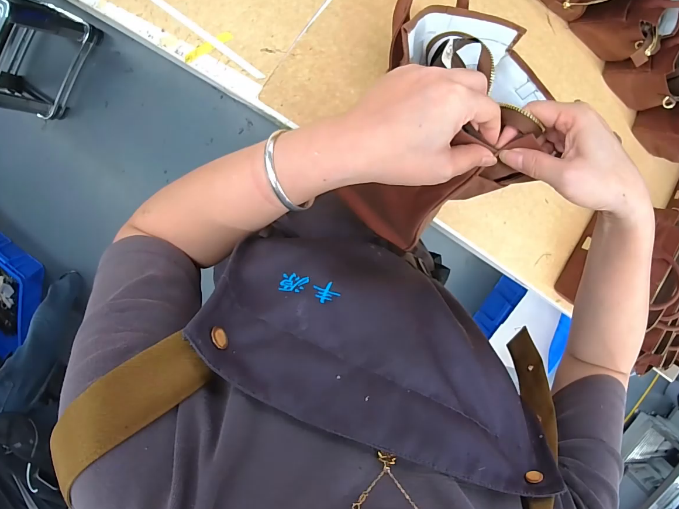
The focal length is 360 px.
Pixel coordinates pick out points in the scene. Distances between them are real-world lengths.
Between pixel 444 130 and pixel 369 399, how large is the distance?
0.161m

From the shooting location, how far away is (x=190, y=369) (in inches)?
6.45

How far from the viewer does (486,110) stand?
0.685ft

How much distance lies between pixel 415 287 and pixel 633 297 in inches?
7.24

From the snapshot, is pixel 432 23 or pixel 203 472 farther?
pixel 432 23

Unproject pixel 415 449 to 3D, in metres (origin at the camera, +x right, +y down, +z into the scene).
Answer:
(0.036, 0.102, 0.165)

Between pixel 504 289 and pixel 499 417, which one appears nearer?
pixel 499 417

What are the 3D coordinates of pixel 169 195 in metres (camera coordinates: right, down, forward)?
(-0.128, -0.041, 0.247)

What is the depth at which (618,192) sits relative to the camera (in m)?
0.186

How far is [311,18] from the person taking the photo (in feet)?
1.399

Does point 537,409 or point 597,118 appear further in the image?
point 537,409

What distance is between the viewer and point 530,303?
1241 millimetres

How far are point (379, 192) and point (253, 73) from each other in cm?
25.6

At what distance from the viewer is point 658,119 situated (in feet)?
1.571

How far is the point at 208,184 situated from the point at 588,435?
1.136 feet

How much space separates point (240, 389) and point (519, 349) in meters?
0.274

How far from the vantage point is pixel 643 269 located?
20.9 cm

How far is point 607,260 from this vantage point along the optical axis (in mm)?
226

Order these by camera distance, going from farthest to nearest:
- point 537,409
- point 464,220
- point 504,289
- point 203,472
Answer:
point 504,289
point 464,220
point 537,409
point 203,472

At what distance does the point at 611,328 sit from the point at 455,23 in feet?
1.083

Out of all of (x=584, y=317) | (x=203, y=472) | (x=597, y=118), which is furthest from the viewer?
(x=584, y=317)

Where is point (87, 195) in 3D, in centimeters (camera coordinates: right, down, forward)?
(-92.3, -18.5, 106.0)

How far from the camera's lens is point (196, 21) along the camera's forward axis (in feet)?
1.303
